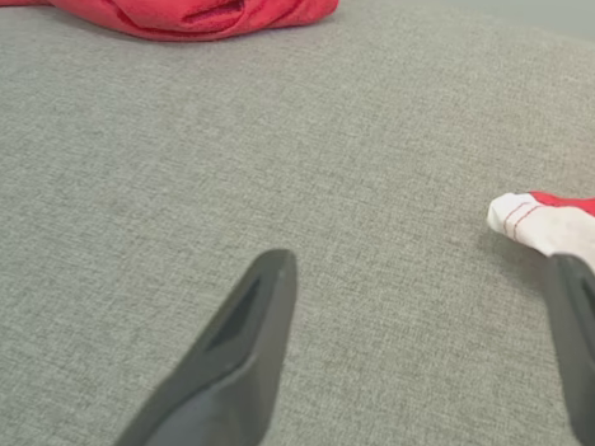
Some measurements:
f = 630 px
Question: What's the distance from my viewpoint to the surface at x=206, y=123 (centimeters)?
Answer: Approximately 30.0 cm

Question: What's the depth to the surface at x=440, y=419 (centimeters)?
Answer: Approximately 19.1 cm

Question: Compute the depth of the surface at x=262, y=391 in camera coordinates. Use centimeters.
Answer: Approximately 8.4 cm

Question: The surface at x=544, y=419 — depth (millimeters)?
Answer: Approximately 189 mm

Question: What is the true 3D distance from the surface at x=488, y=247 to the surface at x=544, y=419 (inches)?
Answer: Approximately 3.0 in

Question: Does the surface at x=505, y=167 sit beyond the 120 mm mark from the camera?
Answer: Yes

